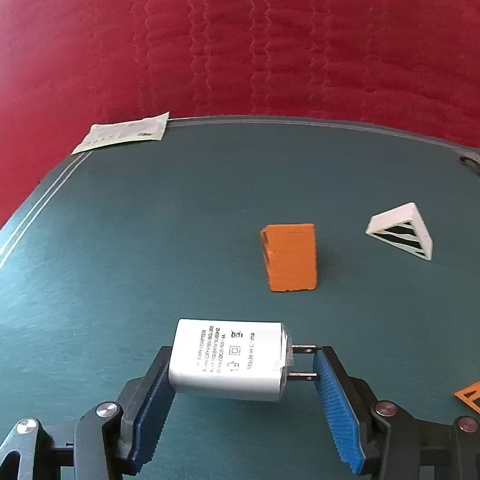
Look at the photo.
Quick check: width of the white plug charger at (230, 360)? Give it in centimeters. Roughly 2.9 centimeters
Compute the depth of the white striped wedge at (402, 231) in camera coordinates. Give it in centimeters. Roughly 19.9 centimeters
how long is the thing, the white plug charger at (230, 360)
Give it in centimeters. Roughly 4.5 centimeters
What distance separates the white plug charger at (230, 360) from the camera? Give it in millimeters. Roughly 102 millimeters
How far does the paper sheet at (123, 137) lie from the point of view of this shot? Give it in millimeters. Roughly 364 millimeters
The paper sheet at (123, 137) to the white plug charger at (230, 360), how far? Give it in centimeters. Roughly 39.1 centimeters
